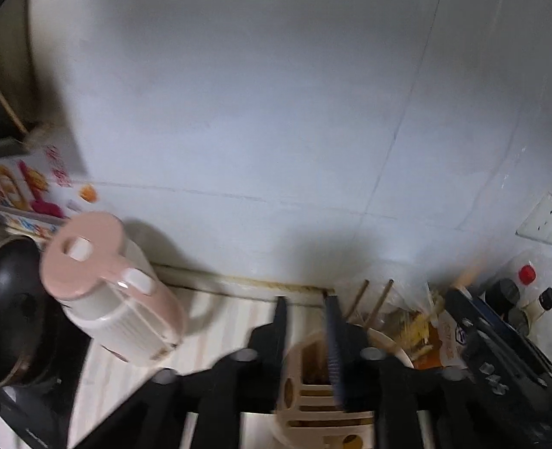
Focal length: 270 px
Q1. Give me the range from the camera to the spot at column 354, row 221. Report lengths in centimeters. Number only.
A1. 31.8

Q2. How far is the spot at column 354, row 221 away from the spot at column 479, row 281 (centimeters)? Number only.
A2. 31.5

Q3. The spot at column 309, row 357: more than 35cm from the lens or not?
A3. no

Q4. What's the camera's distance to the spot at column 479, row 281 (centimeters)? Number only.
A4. 38.4

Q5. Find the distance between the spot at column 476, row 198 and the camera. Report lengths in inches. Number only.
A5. 10.1

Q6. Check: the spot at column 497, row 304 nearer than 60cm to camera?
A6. yes

